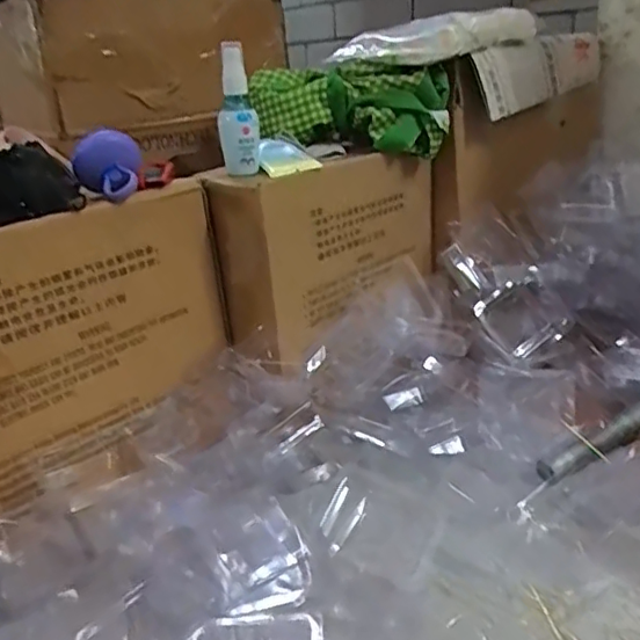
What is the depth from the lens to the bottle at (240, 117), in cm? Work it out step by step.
Opposite edges: (237, 41), (237, 176)
Physical size across the view ~ 12.9 cm
Size in the image = 176 - 41 = 135 px
Focal length ~ 650 px
Depth = focal length * physical size / size in the image = 650 * 12.9 / 135 = 62.1 cm
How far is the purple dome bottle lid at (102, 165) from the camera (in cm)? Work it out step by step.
Opposite edges: (110, 129), (110, 201)
Physical size across the view ~ 6.4 cm
Size in the image = 201 - 129 = 72 px
Depth = focal length * physical size / size in the image = 650 * 6.4 / 72 = 57.8 cm
